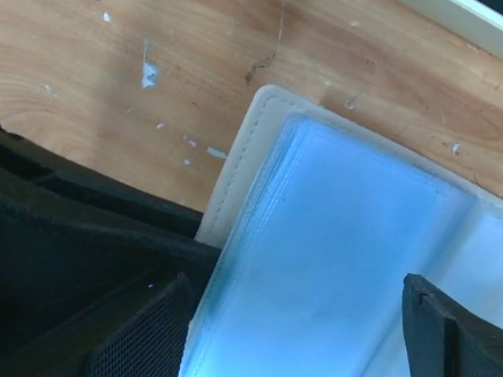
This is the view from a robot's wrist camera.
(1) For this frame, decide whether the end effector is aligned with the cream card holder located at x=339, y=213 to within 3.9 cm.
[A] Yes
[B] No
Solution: A
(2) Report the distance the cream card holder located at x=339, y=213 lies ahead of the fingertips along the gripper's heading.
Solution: 0.7 in
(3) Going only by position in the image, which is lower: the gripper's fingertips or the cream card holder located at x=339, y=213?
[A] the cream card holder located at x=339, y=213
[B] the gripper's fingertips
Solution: B
